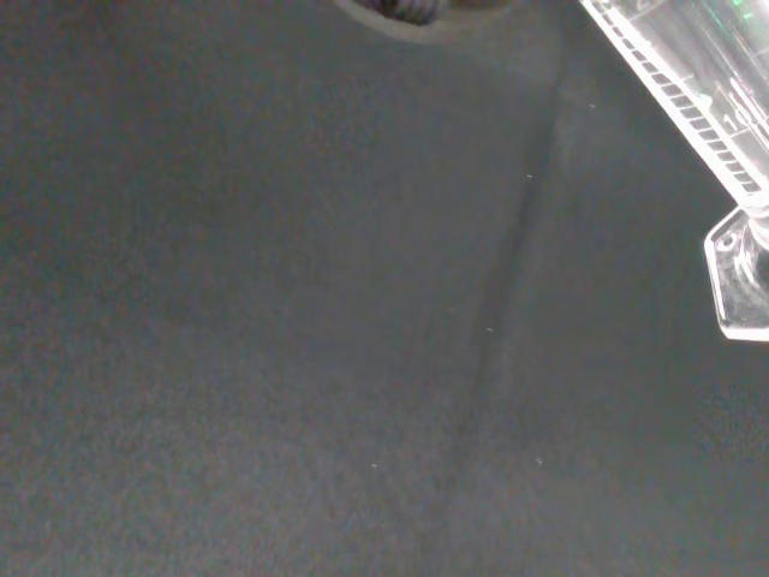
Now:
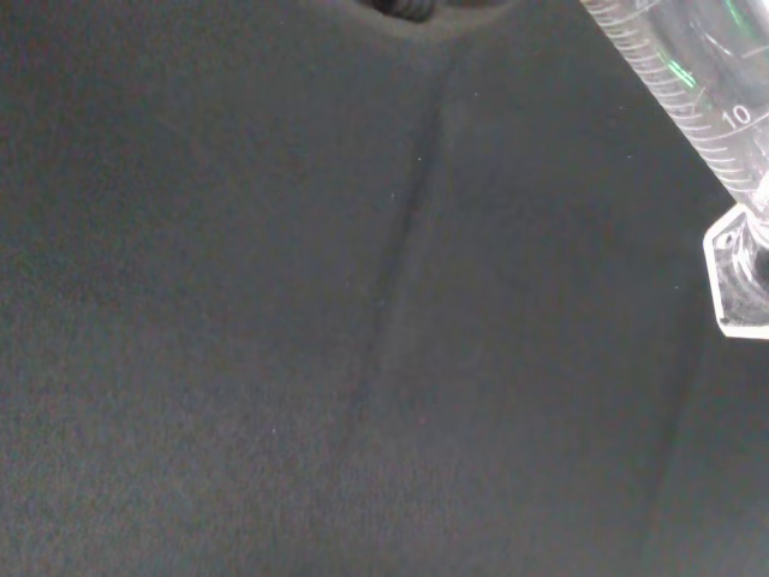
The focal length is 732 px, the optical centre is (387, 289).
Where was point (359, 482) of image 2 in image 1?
[468, 527]
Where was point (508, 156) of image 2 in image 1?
[630, 171]
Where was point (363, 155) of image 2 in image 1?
[466, 172]
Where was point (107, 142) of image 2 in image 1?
[204, 163]
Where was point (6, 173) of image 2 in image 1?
[106, 195]
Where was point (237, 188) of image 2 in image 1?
[333, 208]
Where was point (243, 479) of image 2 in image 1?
[341, 516]
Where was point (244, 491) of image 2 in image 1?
[343, 529]
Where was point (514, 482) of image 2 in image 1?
[649, 537]
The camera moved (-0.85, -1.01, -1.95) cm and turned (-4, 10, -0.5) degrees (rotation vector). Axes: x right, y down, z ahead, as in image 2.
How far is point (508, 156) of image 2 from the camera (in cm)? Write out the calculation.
Match in image 1: (630, 171)
Lens distortion: small
Corrected for the turn = (630, 171) rotated by (4, -10, 0.5) degrees = (498, 125)
Disparity in y = 125 - 156 = -31 px
Pixels from centre = 125 - 289 = -164 px
Depth = (focal length × move down - pixels from centre × move ahead) / disparity = (732 × (-1.01) - (-164) × (-1.95)) / (-31) = (-739.32 - 319.8) / (-31) = -1059.12 / (-31) = 34.2 cm
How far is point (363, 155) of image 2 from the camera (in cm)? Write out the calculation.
Match in image 1: (466, 172)
Lens distortion: small
Corrected for the turn = (466, 172) rotated by (4, -10, 0.5) degrees = (339, 119)
Disparity in y = 119 - 155 = -36 px
Pixels from centre = 119 - 289 = -170 px
Depth = (focal length × move down - pixels from centre × move ahead) / disparity = (732 × (-1.01) - (-170) × (-1.95)) / (-36) = (-739.32 - 331.5) / (-36) = -1070.82 / (-36) = 29.7 cm
